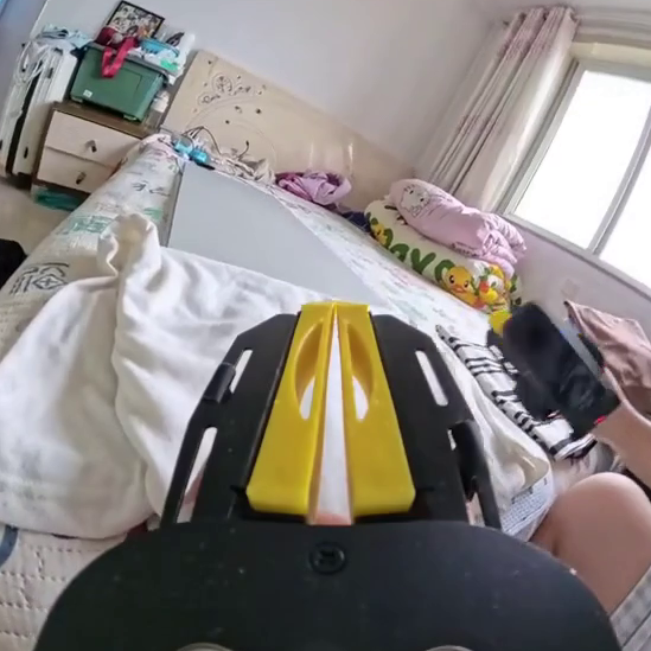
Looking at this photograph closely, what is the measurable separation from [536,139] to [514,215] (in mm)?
741

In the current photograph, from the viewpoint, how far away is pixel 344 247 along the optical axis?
50.80 inches

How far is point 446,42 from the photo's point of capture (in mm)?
2252

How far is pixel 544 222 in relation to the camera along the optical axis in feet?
7.028

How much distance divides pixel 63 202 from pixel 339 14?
2403 mm

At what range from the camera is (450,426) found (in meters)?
0.076

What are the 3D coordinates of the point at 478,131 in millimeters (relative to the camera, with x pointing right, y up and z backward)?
(1279, 1602, -2288)

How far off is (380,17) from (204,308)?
3.053 m

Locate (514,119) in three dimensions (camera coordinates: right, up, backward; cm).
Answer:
(148.5, 159.3, -202.6)

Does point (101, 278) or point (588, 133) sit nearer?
point (101, 278)

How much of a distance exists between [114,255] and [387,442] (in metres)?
0.375

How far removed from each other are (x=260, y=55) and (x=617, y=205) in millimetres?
2794

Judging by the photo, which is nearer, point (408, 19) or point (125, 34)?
point (125, 34)

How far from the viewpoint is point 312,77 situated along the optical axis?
6.990 feet

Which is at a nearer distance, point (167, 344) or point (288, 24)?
point (167, 344)

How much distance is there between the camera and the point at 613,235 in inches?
66.33

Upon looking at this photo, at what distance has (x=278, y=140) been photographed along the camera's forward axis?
2.275m

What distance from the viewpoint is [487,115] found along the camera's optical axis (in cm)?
221.2

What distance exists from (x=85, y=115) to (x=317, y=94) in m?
1.707

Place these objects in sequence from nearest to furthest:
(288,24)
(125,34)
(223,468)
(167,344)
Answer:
(223,468), (167,344), (125,34), (288,24)

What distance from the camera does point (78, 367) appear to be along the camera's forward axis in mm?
211

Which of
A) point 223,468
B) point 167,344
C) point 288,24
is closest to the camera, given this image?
point 223,468

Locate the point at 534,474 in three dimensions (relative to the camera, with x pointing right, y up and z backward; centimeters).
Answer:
(26.3, -19.7, -35.3)
